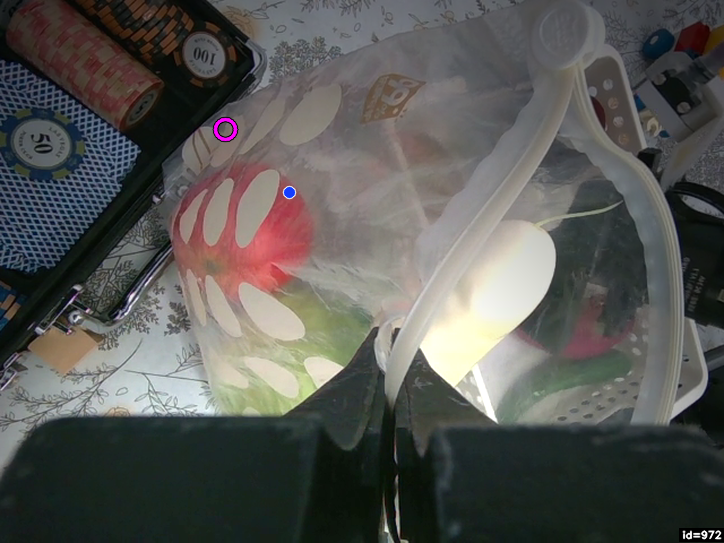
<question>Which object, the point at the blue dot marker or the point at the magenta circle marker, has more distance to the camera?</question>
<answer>the point at the magenta circle marker</answer>
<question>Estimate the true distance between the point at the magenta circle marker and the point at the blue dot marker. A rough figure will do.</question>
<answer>0.10 meters</answer>
